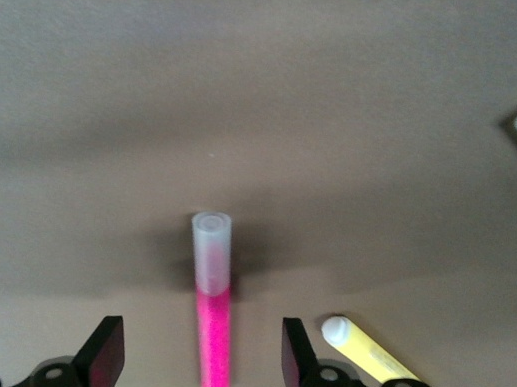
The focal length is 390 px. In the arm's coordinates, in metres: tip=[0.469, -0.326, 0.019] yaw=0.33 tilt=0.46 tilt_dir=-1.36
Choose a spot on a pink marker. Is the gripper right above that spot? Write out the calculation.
Pink marker: pixel (213, 344)
Where the gripper would land: (205, 315)
Offset right in the image ≈ 0.003 m
Offset up in the image ≈ -0.023 m
Image right, in the arm's axes = (cos(yaw), sin(yaw)) = (cos(0.33), sin(0.33)) = (0.946, 0.324)
Image up, in the arm's axes = (-sin(yaw), cos(yaw)) = (-0.324, 0.946)
Move = offset right × image right + offset up × image up = 0.003 × (0.946, 0.324) + (-0.023) × (-0.324, 0.946) = (0.010, -0.021) m
New position = tip + move = (0.469, -0.326) + (0.010, -0.021) = (0.479, -0.347) m
Length of the move = √(0.010² + (-0.021)²) = 0.023 m
Lined up (within 0.02 m)? 0.023 ≥ 0.02, so no
